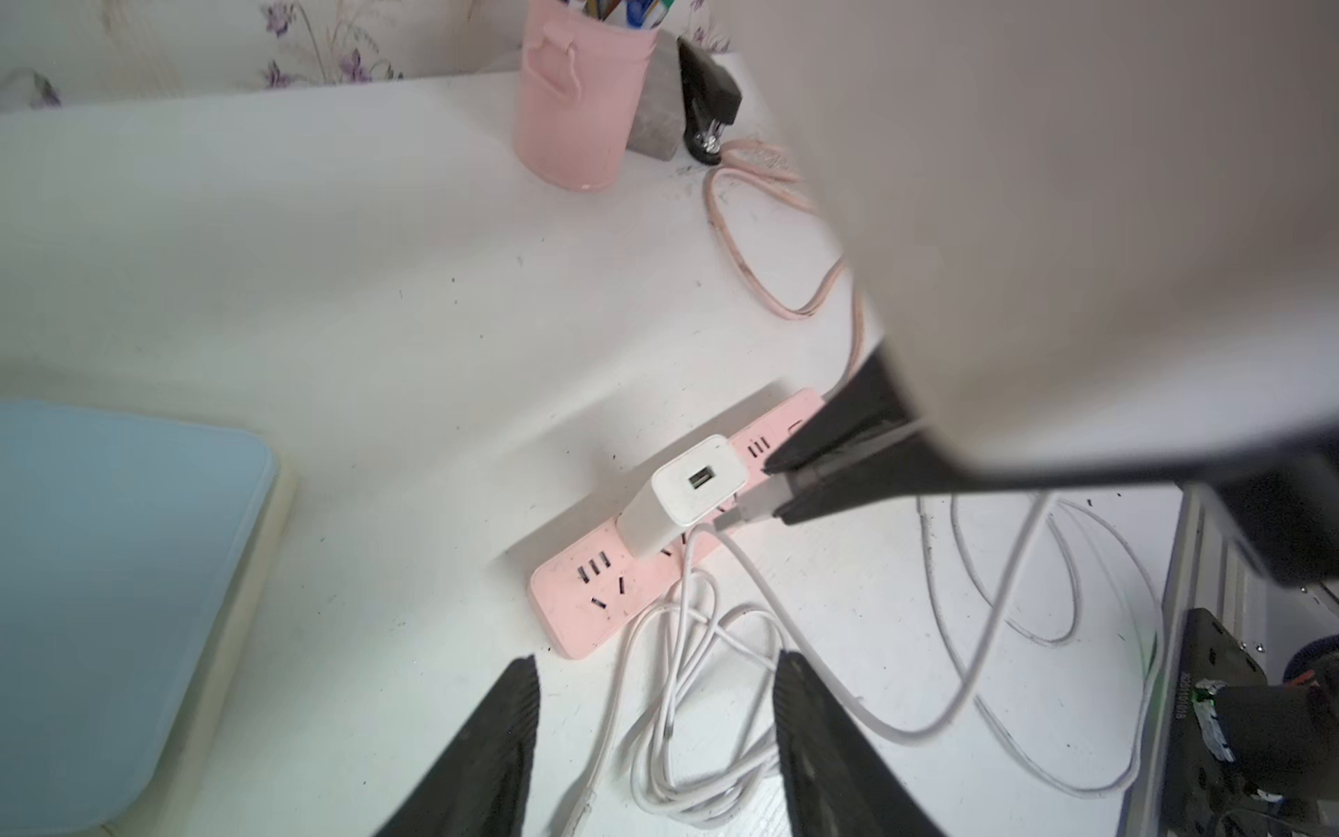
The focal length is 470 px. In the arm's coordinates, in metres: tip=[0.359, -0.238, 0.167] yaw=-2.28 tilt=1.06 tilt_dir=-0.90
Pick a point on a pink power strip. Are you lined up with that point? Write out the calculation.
Pink power strip: at (593, 585)
Where the gripper would land if it went straight down: (557, 705)
Offset right in the picture: about 0.008 m
Offset up in the picture: about 0.046 m
Picture right, in the arm's axes = (cos(yaw), sin(yaw)) = (cos(-2.28), sin(-2.28)) = (-0.651, -0.759)
Picture up, in the arm's axes = (-sin(yaw), cos(yaw)) = (0.759, -0.651)
Move = offset right * picture right + offset up * picture up = 0.008 * (-0.651, -0.759) + 0.046 * (0.759, -0.651) = (0.030, -0.036) m
New position = tip + move = (0.359, -0.238) + (0.030, -0.036) = (0.389, -0.274) m
Distance to move = sqrt(0.030^2 + (-0.036)^2) = 0.047 m
Lined up (within 0.02 m)? 0.047 >= 0.02, so no
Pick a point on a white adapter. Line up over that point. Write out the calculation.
White adapter: at (704, 475)
Where the gripper would land if it went straight down: (557, 705)
Offset right in the picture: about 0.043 m
Offset up in the picture: about 0.080 m
Picture right, in the arm's axes = (cos(yaw), sin(yaw)) = (cos(-2.28), sin(-2.28)) = (-0.651, -0.759)
Picture up, in the arm's axes = (-sin(yaw), cos(yaw)) = (0.759, -0.651)
Move = offset right * picture right + offset up * picture up = 0.043 * (-0.651, -0.759) + 0.080 * (0.759, -0.651) = (0.033, -0.085) m
New position = tip + move = (0.359, -0.238) + (0.033, -0.085) = (0.392, -0.323) m
Distance to move = sqrt(0.033^2 + (-0.085)^2) = 0.091 m
Lined up before moving (within 0.02 m)? 0.091 >= 0.02, so no
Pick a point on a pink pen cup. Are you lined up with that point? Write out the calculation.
Pink pen cup: at (583, 59)
Where the gripper would land if it went straight down: (557, 705)
Offset right in the picture: about -0.037 m, after correcting for the viewing angle (in raw pixels, the point is right of the landing spot)
Offset up in the picture: about 0.338 m
Picture right, in the arm's axes = (cos(yaw), sin(yaw)) = (cos(-2.28), sin(-2.28)) = (-0.651, -0.759)
Picture up, in the arm's axes = (-sin(yaw), cos(yaw)) = (0.759, -0.651)
Move = offset right * picture right + offset up * picture up = -0.037 * (-0.651, -0.759) + 0.338 * (0.759, -0.651) = (0.281, -0.192) m
New position = tip + move = (0.359, -0.238) + (0.281, -0.192) = (0.640, -0.430) m
Distance to move = sqrt(0.281^2 + (-0.192)^2) = 0.340 m
Lined up (within 0.02 m)? 0.340 >= 0.02, so no
